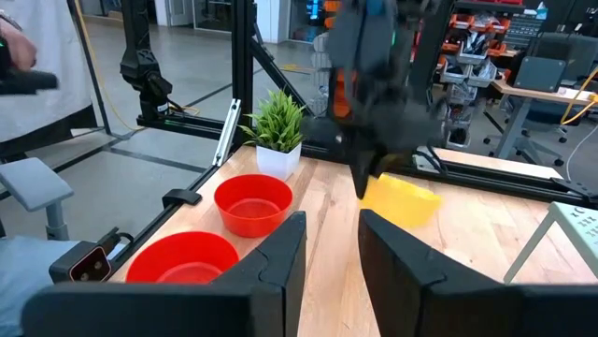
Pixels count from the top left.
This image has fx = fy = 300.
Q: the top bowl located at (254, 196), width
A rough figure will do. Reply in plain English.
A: About 11 cm across.
